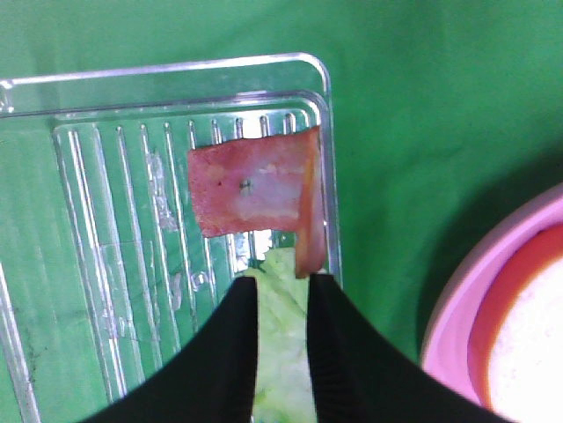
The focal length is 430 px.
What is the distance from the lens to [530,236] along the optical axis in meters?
0.186

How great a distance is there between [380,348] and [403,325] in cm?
13.7

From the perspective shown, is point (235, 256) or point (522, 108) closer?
point (522, 108)

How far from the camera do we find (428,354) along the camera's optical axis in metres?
0.176

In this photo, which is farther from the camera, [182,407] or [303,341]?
[303,341]

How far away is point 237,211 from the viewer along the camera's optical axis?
0.197 metres

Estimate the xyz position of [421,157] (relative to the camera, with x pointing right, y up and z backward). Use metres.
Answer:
(0.061, 0.015, -0.188)

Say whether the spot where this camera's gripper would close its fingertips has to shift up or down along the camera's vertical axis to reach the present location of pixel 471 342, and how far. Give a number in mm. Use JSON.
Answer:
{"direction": "down", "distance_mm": 36}

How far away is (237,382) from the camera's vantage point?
0.073m

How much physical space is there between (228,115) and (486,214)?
0.398ft

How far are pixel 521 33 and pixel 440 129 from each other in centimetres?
4.7

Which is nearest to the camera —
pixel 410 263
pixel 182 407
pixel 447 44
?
pixel 182 407

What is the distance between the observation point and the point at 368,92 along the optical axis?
0.604 ft

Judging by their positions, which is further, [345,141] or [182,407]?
[345,141]

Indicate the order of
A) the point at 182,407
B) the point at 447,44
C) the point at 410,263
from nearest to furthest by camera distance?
the point at 182,407 < the point at 447,44 < the point at 410,263

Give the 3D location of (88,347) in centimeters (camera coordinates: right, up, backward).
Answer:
(-9.9, -8.1, -22.7)

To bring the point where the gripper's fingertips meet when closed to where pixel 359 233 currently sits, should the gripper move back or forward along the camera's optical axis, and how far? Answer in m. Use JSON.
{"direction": "forward", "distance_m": 0.078}

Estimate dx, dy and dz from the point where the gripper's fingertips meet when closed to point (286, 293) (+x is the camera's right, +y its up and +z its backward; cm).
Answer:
(0.3, -1.3, -7.1)

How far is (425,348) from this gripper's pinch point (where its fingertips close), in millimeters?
87

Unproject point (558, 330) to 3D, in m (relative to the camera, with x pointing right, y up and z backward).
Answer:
(0.112, -0.056, -0.177)

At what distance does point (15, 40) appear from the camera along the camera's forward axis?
193 mm

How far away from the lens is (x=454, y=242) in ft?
0.640

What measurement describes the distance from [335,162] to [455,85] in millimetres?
58

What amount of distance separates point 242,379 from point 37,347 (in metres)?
0.197

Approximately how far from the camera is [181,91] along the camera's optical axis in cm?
19.1

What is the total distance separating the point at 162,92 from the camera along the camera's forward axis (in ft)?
0.630

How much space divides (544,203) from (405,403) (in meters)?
0.128
